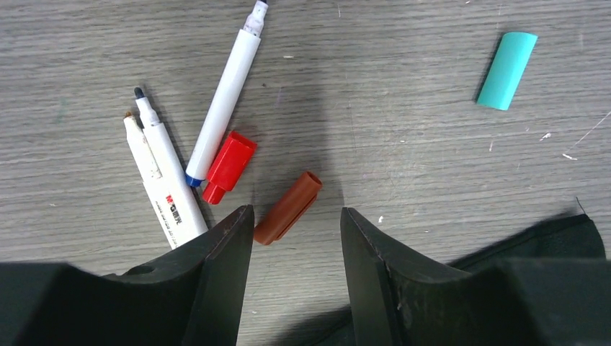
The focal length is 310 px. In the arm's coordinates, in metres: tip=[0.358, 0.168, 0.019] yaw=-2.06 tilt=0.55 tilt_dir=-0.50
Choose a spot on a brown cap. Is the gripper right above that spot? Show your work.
Brown cap: pixel (287, 210)
Going straight down, the gripper lands at: (295, 214)
Offset right in the image ≈ -0.004 m
Offset up in the image ≈ 0.003 m
Image right, in the arm's axes = (cos(yaw), sin(yaw)) = (cos(-2.06), sin(-2.06)) = (-0.470, -0.883)
Image up, in the arm's axes = (-sin(yaw), cos(yaw)) = (0.883, -0.470)
Move = offset right × image right + offset up × image up = -0.004 × (-0.470, -0.883) + 0.003 × (0.883, -0.470) = (0.005, 0.002) m
Goal = tip + move = (0.358, 0.168) + (0.005, 0.002) = (0.363, 0.170) m
Length of the move = √(0.005² + 0.002²) = 0.005 m
Lined up (within 0.02 m)? 0.005 < 0.02, so yes
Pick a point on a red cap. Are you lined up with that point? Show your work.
Red cap: pixel (229, 166)
Going straight down, the gripper lands at: (295, 214)
Offset right in the image ≈ -0.029 m
Offset up in the image ≈ 0.024 m
Image right, in the arm's axes = (cos(yaw), sin(yaw)) = (cos(-2.06), sin(-2.06)) = (-0.470, -0.883)
Image up, in the arm's axes = (-sin(yaw), cos(yaw)) = (0.883, -0.470)
Move = offset right × image right + offset up × image up = -0.029 × (-0.470, -0.883) + 0.024 × (0.883, -0.470) = (0.035, 0.014) m
Goal = tip + move = (0.358, 0.168) + (0.035, 0.014) = (0.393, 0.182) m
Length of the move = √(0.035² + 0.014²) = 0.038 m
Lined up (within 0.02 m)? 0.038 ≥ 0.02, so no
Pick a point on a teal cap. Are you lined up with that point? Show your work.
Teal cap: pixel (507, 70)
Going straight down, the gripper lands at: (295, 214)
Offset right in the image ≈ 0.087 m
Offset up in the image ≈ 0.066 m
Image right, in the arm's axes = (cos(yaw), sin(yaw)) = (cos(-2.06), sin(-2.06)) = (-0.470, -0.883)
Image up, in the arm's axes = (-sin(yaw), cos(yaw)) = (0.883, -0.470)
Move = offset right × image right + offset up × image up = 0.087 × (-0.470, -0.883) + 0.066 × (0.883, -0.470) = (0.017, -0.108) m
Goal = tip + move = (0.358, 0.168) + (0.017, -0.108) = (0.375, 0.060) m
Length of the move = √(0.017² + (-0.108)²) = 0.109 m
Lined up (within 0.02 m)? 0.109 ≥ 0.02, so no
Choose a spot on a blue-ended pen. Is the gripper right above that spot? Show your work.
Blue-ended pen: pixel (225, 100)
Going straight down, the gripper lands at: (295, 214)
Offset right in the image ≈ -0.028 m
Offset up in the image ≈ 0.053 m
Image right, in the arm's axes = (cos(yaw), sin(yaw)) = (cos(-2.06), sin(-2.06)) = (-0.470, -0.883)
Image up, in the arm's axes = (-sin(yaw), cos(yaw)) = (0.883, -0.470)
Move = offset right × image right + offset up × image up = -0.028 × (-0.470, -0.883) + 0.053 × (0.883, -0.470) = (0.060, 0.000) m
Goal = tip + move = (0.358, 0.168) + (0.060, 0.000) = (0.418, 0.168) m
Length of the move = √(0.060² + 0.000²) = 0.060 m
Lined up (within 0.02 m)? 0.060 ≥ 0.02, so no
